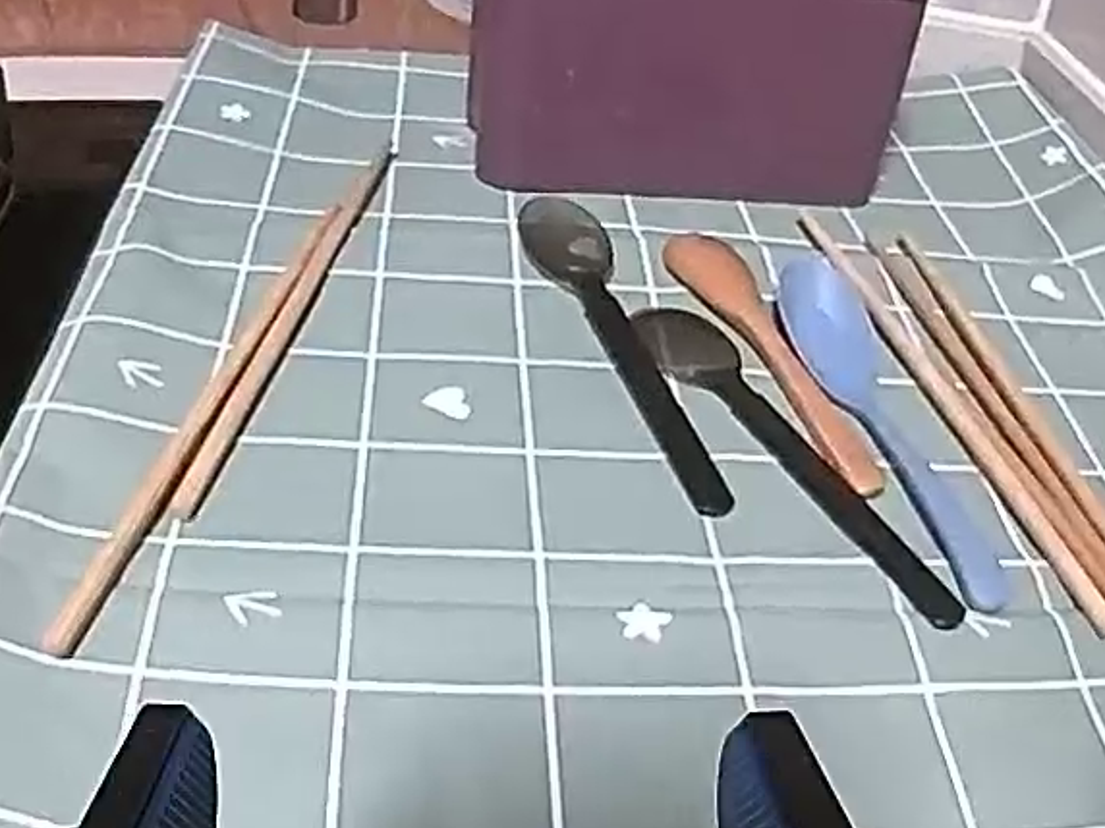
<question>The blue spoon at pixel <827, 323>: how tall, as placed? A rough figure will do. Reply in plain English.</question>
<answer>Its top is 2 centimetres up.</answer>
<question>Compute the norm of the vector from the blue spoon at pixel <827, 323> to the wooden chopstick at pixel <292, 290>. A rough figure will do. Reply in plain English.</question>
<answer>Close to 19 centimetres.</answer>
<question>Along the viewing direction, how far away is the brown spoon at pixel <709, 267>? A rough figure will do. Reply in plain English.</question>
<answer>Its depth is about 43 centimetres.</answer>
